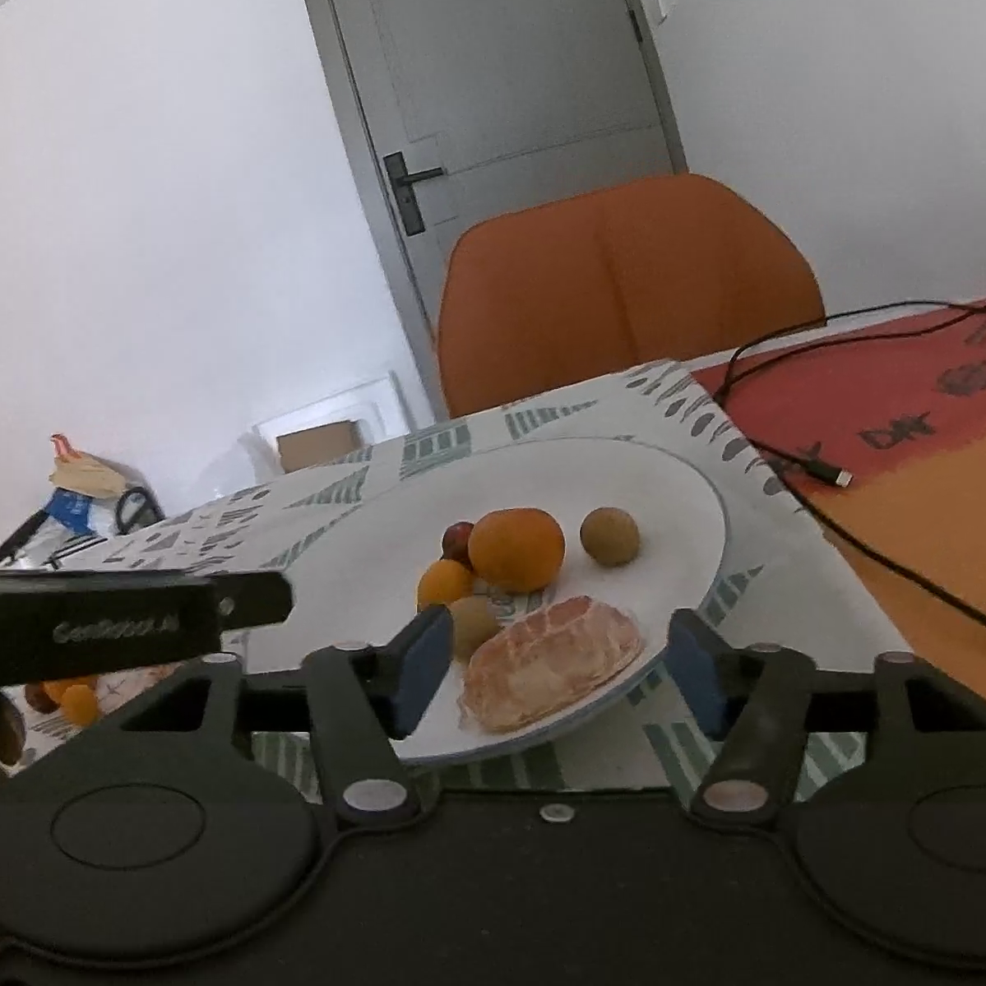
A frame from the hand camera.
**Question:** In Hebrew reading order, which of the small orange at (x=80, y=705) or the orange fruit at (x=514, y=546) would be read first?
**Answer:** The orange fruit.

**Question:** To reach the orange fruit at (x=514, y=546) starting at the small orange at (x=80, y=705), which would be the wrong way to move in the image, left or right?
**Answer:** Left.

